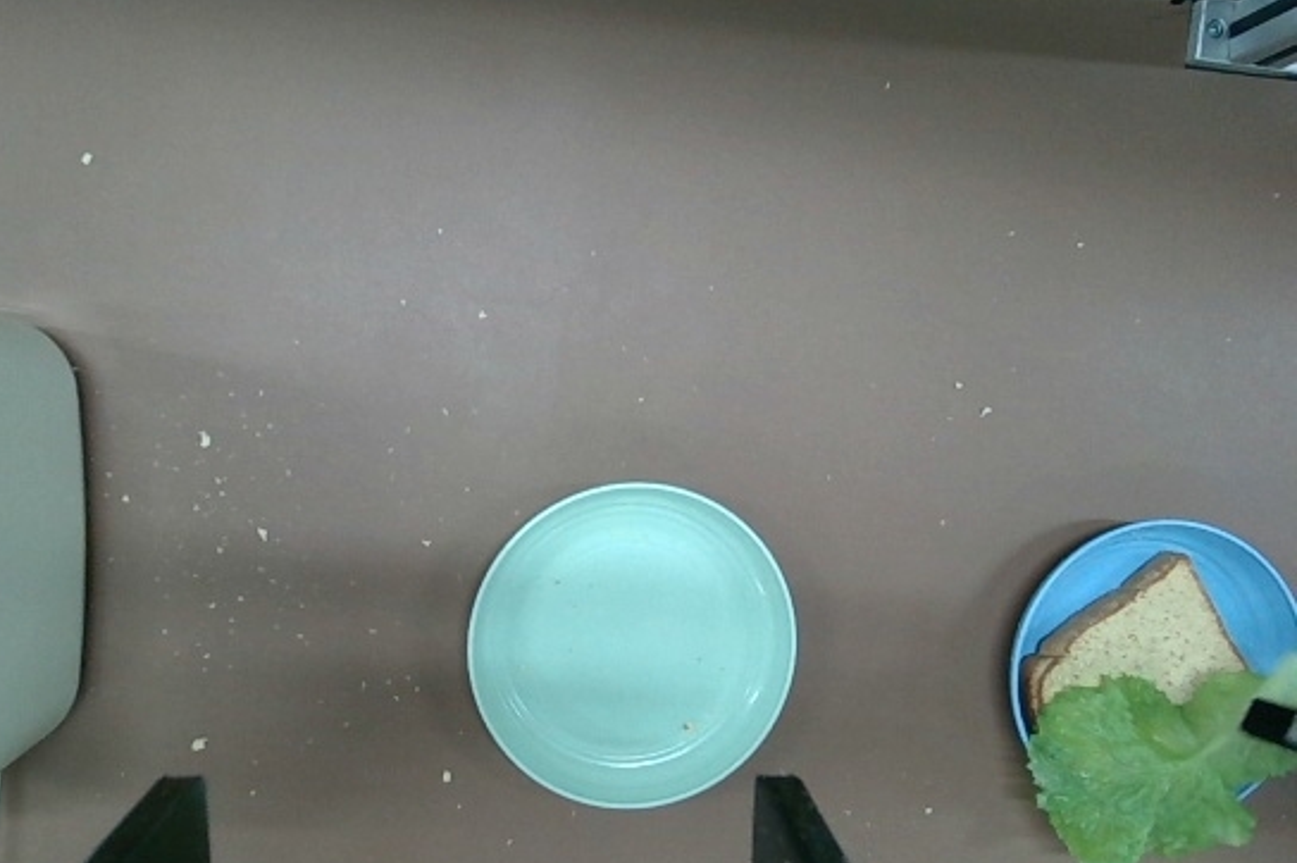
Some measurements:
Measuring x from the photo's centre, increasing to the left, is the slice at pixel (1157, 628)'s horizontal error negative or positive?
Answer:
negative
Is the slice at pixel (1157, 628) closer to the image's left edge than to its right edge?
Answer:
no
